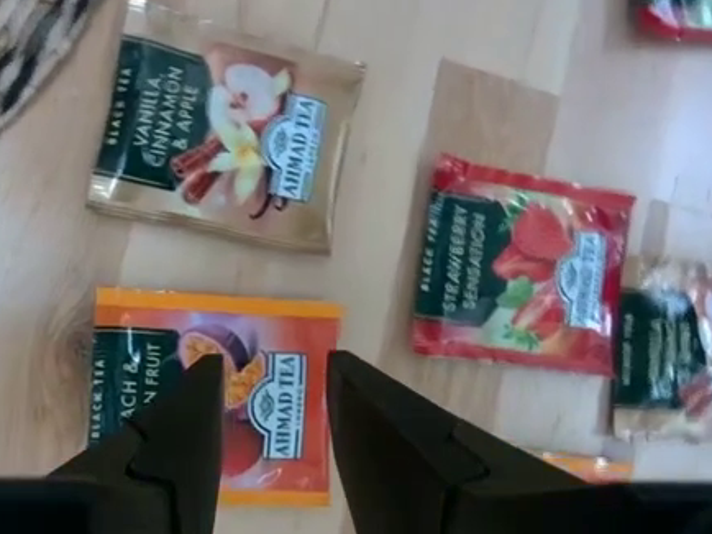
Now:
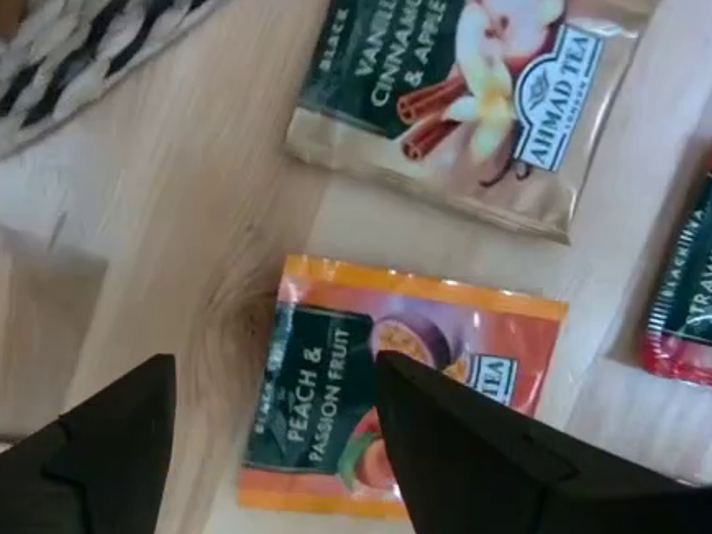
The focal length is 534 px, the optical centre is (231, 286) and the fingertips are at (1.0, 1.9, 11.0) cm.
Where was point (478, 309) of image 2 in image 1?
[267, 316]
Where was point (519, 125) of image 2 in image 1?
[269, 169]
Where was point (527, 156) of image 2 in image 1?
[281, 192]
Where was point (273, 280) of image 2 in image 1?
[92, 310]
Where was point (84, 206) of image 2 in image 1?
out of view
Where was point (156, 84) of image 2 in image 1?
out of view
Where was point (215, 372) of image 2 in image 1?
[56, 391]
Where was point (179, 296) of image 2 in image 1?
[19, 331]
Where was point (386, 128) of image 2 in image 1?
[166, 183]
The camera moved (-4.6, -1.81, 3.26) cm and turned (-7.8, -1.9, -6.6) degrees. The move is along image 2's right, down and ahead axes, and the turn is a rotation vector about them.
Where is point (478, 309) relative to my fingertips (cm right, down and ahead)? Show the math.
Match in image 1: (267, 316)
Lens distortion: small
Corrected for the turn = (267, 316) rotated by (7.8, 1.9, 6.6) degrees = (285, 248)
Disparity in x = 285 - 478 = -193 px
Pixels from centre = 285 - 231 = 54 px
Depth = (focal length · move right - pixels from centre · move ahead) / disparity = (534 · (-4.6) - 54 · 3.26) / (-193) = (-2456.4 - 176.04) / (-193) = -2632.44 / (-193) = 13.6 cm
Right of the camera = (x - centre x) · depth / focal length = (478 - 231) · 13.6 / 534 = 6.3 cm
Down from the camera = (y - centre y) · depth / focal length = (309 - 286) · 13.6 / 534 = 0.6 cm
Offset = (right, down, depth) - fingertips = (6.3, 0.6, 13.6) - (1.0, 1.9, 11.0) = (5.3, -1.3, 2.6) cm
Between the fingers? no
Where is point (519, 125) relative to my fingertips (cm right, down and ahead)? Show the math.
Match in image 1: (269, 169)
Lens distortion: small
Corrected for the turn = (269, 169) rotated by (7.8, 1.9, 6.6) degrees = (307, 96)
Disparity in x = 307 - 519 = -212 px
Pixels from centre = 307 - 231 = 76 px
Depth = (focal length · move right - pixels from centre · move ahead) / disparity = (534 · (-4.6) - 76 · 3.26) / (-212) = (-2456.4 - 247.76) / (-212) = -2704.16 / (-212) = 12.8 cm
Right of the camera = (x - centre x) · depth / focal length = (519 - 231) · 12.8 / 534 = 6.9 cm
Down from the camera = (y - centre y) · depth / focal length = (125 - 286) · 12.8 / 534 = -3.9 cm
Offset = (right, down, depth) - fingertips = (6.9, -3.9, 12.8) - (1.0, 1.9, 11.0) = (5.9, -5.8, 1.8) cm
Between the fingers? no
